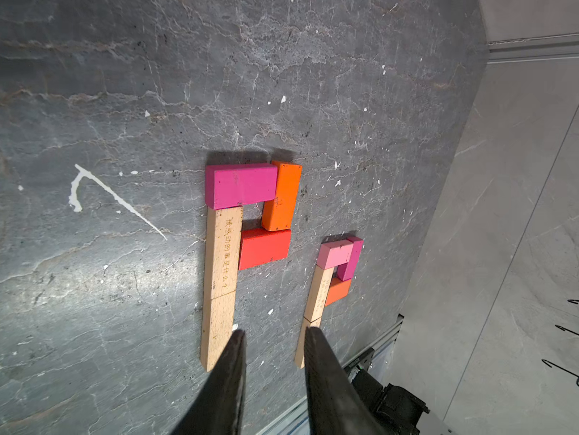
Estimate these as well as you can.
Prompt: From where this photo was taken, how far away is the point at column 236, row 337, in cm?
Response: 8.6 cm from the camera.

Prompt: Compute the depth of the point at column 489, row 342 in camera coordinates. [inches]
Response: I'd estimate 26.2 in.

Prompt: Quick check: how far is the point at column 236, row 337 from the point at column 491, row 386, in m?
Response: Best guess: 0.866 m.

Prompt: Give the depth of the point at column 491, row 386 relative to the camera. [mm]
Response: I'd estimate 664 mm.

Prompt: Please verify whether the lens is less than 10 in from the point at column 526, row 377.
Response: No.

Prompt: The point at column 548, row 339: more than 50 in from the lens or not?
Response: No.

